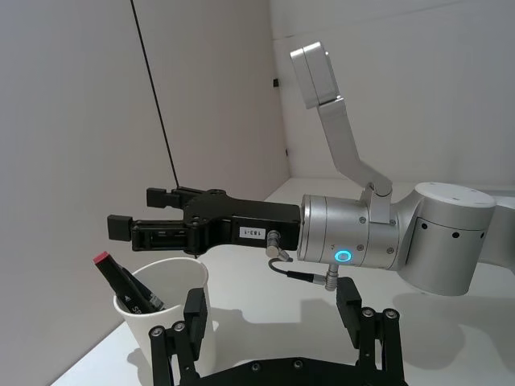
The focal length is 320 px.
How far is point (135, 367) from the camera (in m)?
0.361
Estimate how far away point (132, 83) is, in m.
0.426
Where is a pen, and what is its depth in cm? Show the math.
Pixel: (128, 288)
Edge pixels: (115, 293), (130, 280)
Size in the image = sqrt((130 - 115)^2 + (293 - 280)^2) = 20 px
Real size ≈ 1.8 cm
Depth = focal length * real size / size in the image = 320 * 1.8 / 20 = 28.8 cm
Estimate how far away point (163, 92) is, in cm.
47.5
